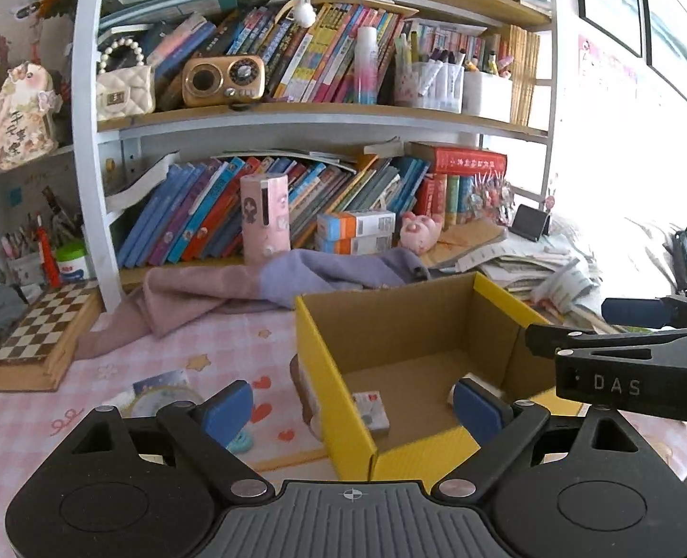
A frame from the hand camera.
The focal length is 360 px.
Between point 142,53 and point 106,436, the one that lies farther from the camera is point 142,53.
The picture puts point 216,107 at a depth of 19.7 in.
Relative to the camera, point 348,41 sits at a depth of 22.7 in.
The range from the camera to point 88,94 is 15.9 in.
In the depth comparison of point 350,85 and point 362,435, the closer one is point 362,435.
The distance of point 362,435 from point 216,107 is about 20.7 in.
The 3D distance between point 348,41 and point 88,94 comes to 18.8 in.
